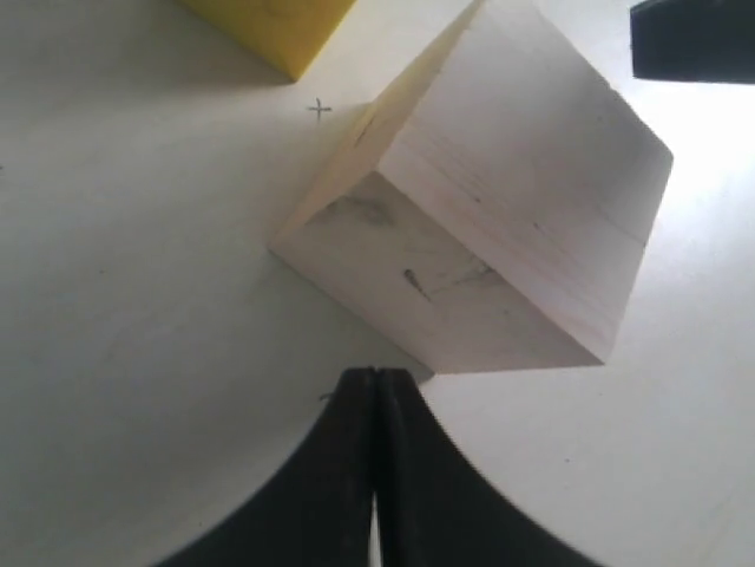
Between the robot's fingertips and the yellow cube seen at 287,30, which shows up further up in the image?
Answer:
the yellow cube seen at 287,30
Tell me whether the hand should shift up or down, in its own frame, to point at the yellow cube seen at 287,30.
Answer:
up
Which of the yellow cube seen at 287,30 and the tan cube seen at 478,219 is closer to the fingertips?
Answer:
tan cube
